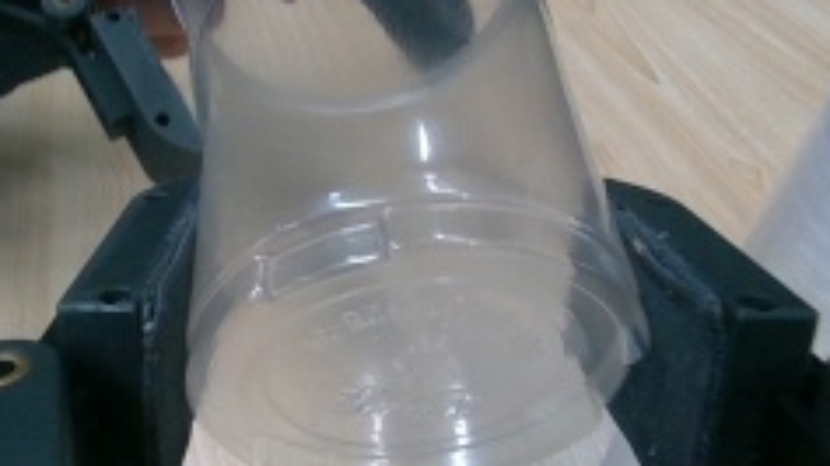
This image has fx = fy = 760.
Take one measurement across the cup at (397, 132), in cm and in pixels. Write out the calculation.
Real size ~ 4.2 cm
Opposite edges: (204, 143), (574, 122)
Size in pixels = sqrt((574 - 204)**2 + (143 - 122)**2) = 371 px
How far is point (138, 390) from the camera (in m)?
0.07
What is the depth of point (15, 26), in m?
0.17
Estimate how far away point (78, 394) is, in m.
0.07
